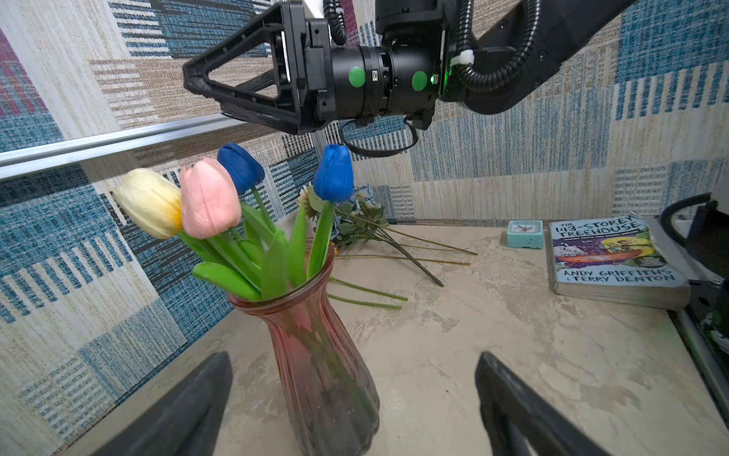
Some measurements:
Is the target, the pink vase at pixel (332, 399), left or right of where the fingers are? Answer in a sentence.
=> From the hand's current position, the pink vase at pixel (332, 399) is to the left.
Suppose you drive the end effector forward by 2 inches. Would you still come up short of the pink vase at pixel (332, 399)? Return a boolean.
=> true
